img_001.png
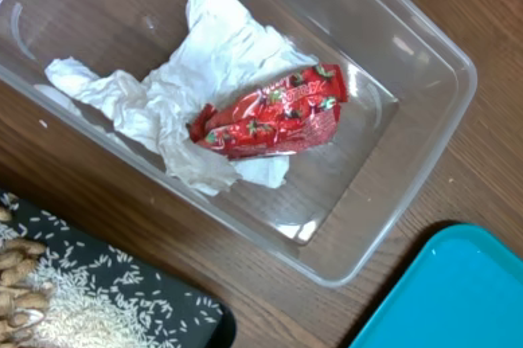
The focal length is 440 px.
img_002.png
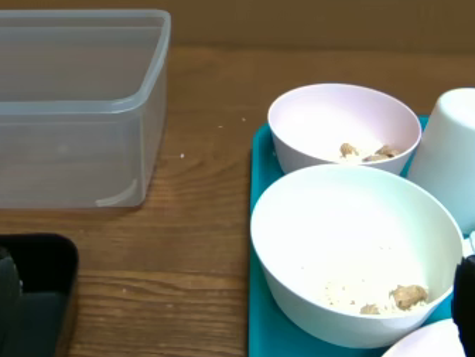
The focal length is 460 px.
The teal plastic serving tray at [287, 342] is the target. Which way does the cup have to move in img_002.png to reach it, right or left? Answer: Left.
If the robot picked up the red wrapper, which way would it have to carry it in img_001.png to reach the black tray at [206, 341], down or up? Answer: Down.
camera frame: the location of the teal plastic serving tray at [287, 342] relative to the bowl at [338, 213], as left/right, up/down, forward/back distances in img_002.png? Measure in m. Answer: Left: 0.039 metres, down: 0.060 metres and back: 0.050 metres.
